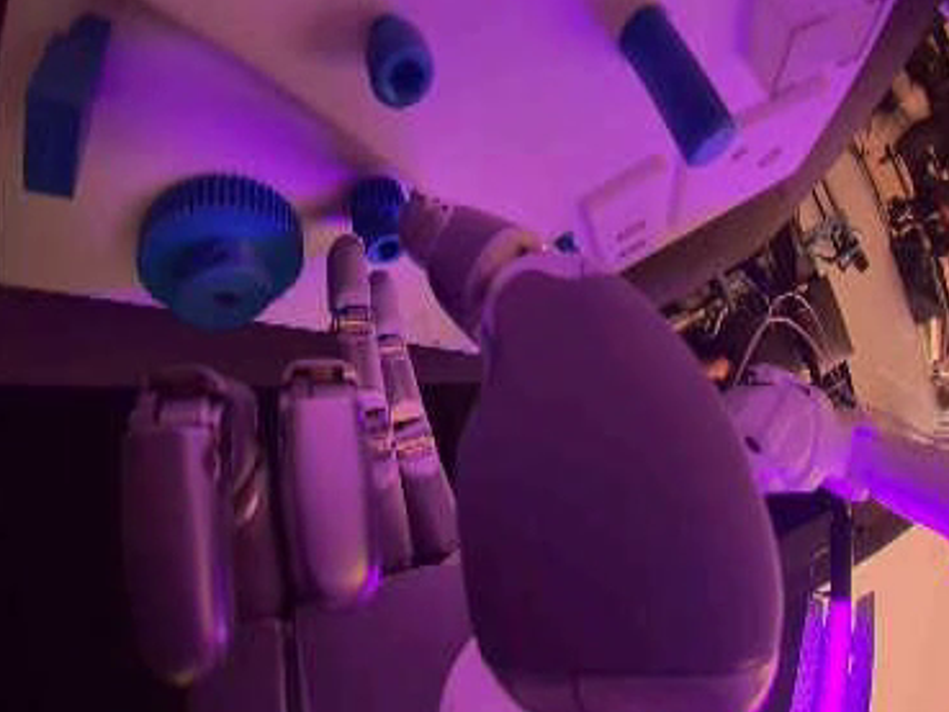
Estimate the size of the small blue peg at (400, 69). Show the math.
Actual span ≈ 1.6 cm
Edges: (394, 17), (405, 107)
Span in pixels = √((405 - 394)² + (107 - 17)²) = 91 px
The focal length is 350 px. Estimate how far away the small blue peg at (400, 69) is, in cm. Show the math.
Distance from the camera = focal length × actual span / span in pixels = 350 × 1.6 / 91 = 6.2 cm
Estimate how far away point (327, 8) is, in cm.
5.2
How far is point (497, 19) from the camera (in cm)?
6.7
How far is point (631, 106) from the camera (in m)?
0.11
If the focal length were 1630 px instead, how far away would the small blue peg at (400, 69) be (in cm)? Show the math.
Distance from the camera = focal length × actual span / span in pixels = 1630 × 1.6 / 91 = 28.7 cm
